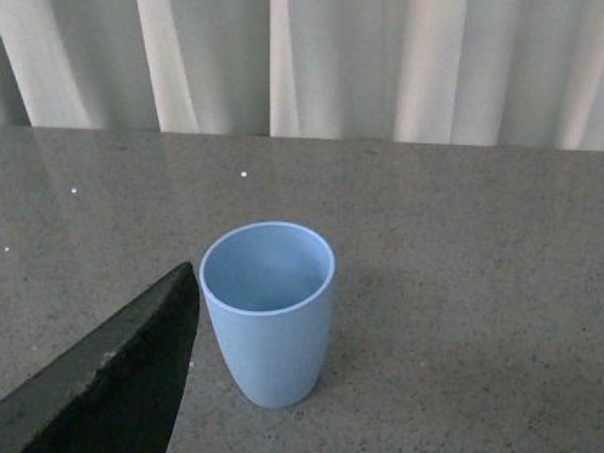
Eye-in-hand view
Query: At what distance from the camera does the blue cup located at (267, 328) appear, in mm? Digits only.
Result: 314
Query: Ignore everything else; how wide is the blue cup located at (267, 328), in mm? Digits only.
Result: 72
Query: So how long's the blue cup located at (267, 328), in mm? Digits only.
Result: 117
